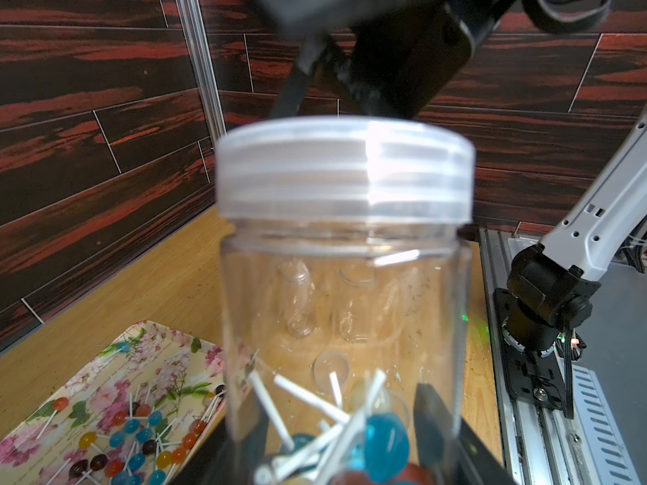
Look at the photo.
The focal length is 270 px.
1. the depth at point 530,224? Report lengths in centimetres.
Point 530,224 sits about 61.8 centimetres away.
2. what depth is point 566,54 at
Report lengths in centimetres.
45.8 centimetres, roughly.
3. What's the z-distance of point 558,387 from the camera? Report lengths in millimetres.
343 millimetres.
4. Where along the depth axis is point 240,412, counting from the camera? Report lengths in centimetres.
Maybe 6.4 centimetres.
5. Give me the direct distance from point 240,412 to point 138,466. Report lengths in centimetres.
Approximately 35.8 centimetres.
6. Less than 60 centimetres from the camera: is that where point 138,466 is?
Yep.
